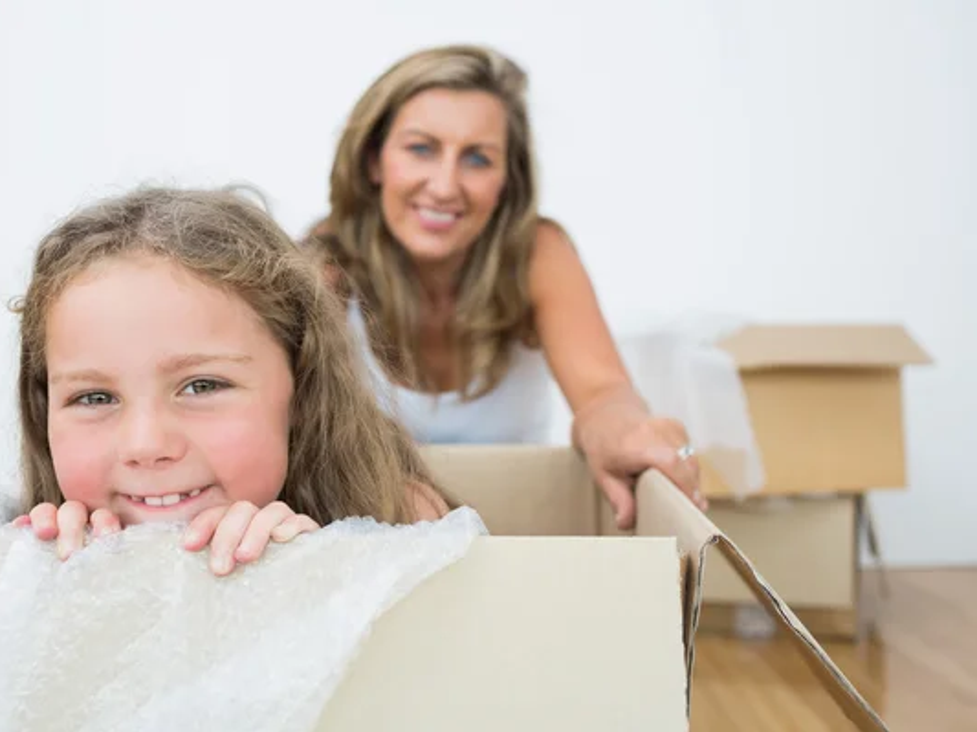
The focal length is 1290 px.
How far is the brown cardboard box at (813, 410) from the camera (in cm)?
192.6
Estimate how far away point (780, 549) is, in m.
1.932
